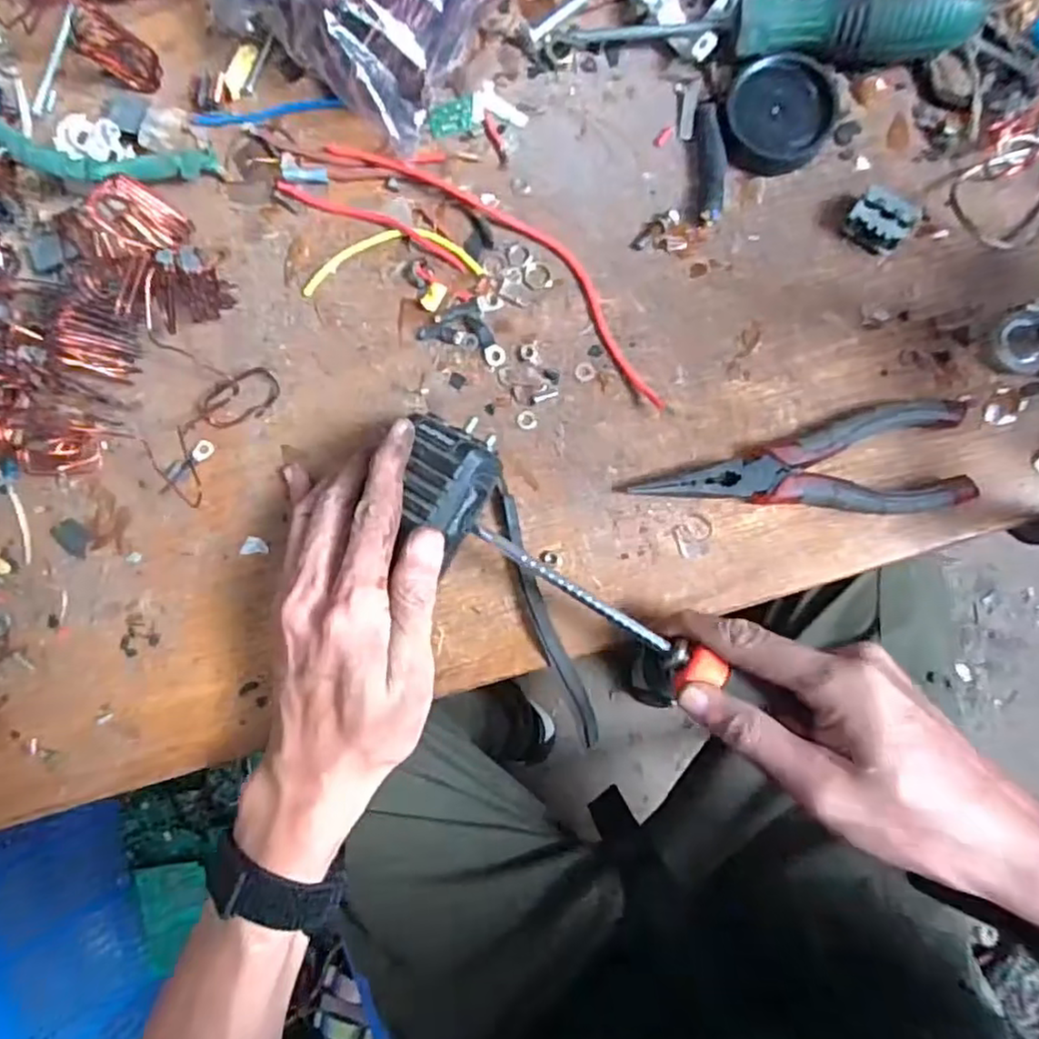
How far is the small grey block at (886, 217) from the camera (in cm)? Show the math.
Edge pixels: (852, 203), (908, 238)
Actual span across the view ≈ 3.2 cm
Span in pixels = √((908 - 852)² + (238 - 203)²) = 66 px
Focal length ≈ 670 px
Depth = focal length · actual span / span in pixels = 670 · 3.2 / 66 = 32.5 cm
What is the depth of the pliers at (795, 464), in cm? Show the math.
Edge pixels: (619, 490), (977, 494)
Actual span across the view ≈ 17.4 cm
Span in pixels = √((977 - 619)² + (494 - 490)²) = 358 px
Depth = focal length · actual span / span in pixels = 670 · 17.4 / 358 = 32.6 cm
